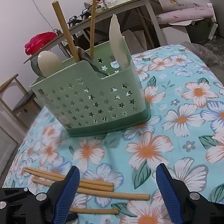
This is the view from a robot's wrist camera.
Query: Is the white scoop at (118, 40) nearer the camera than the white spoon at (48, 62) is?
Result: Yep
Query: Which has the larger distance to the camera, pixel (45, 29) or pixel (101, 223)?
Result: Pixel (45, 29)
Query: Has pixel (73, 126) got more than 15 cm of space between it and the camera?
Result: Yep
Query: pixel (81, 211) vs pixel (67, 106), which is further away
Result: Pixel (67, 106)
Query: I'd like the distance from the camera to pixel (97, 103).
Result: 23.8 cm
